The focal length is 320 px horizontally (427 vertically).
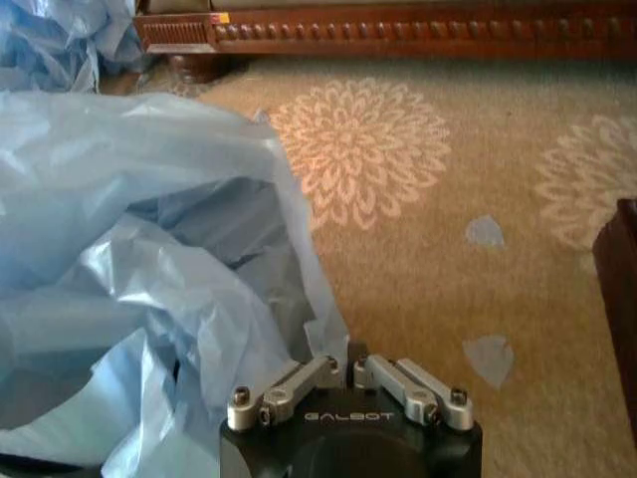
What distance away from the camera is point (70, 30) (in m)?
0.956

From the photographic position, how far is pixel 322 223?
1.985ft

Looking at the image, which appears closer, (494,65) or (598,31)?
(598,31)

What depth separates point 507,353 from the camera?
426 millimetres

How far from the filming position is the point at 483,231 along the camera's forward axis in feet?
1.777

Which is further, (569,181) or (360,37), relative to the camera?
(360,37)

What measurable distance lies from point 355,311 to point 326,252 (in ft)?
0.350

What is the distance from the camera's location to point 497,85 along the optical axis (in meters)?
0.767

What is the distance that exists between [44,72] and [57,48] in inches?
3.13

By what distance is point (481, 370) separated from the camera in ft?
1.371

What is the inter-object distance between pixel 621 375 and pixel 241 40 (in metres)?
0.903

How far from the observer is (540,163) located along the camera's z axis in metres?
0.608

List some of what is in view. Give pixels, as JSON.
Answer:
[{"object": "garbage bag", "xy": [148, 259]}]

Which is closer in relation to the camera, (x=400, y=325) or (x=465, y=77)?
(x=400, y=325)

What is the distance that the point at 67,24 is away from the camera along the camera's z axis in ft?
3.117

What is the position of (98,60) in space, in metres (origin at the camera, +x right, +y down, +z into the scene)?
(-0.719, -0.445, 1.028)

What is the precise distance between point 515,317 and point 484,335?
5.0 cm

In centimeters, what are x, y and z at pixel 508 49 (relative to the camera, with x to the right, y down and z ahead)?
(38.8, -30.6, 66.9)
